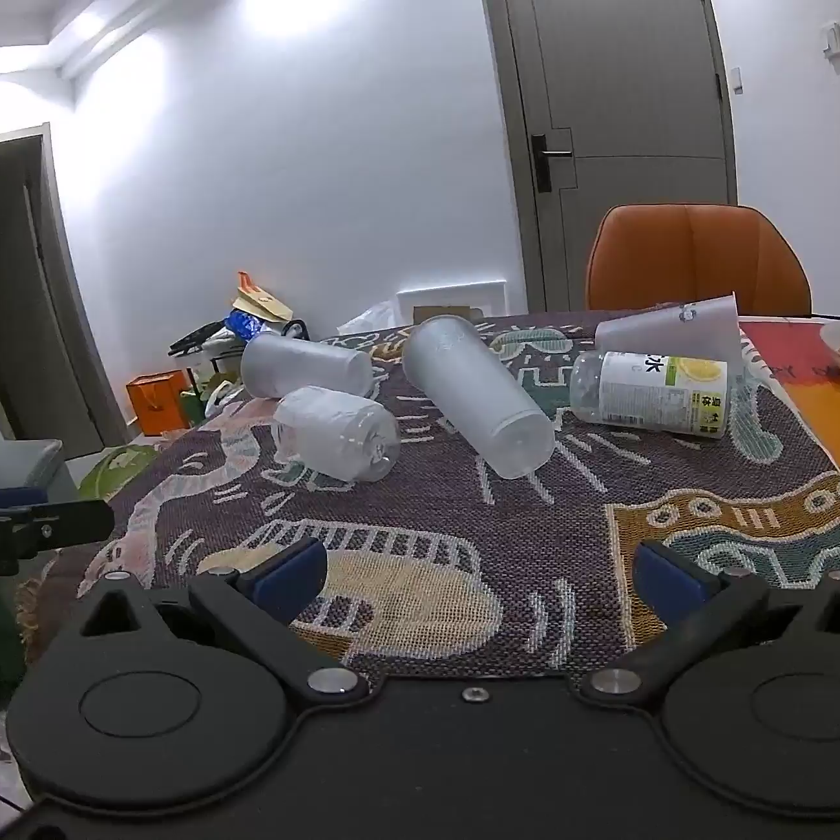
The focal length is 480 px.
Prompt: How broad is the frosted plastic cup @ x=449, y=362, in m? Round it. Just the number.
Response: 0.06

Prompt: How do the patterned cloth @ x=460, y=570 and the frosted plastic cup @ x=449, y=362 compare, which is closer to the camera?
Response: patterned cloth

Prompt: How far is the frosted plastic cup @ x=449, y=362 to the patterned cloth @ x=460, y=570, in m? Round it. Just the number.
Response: 0.19

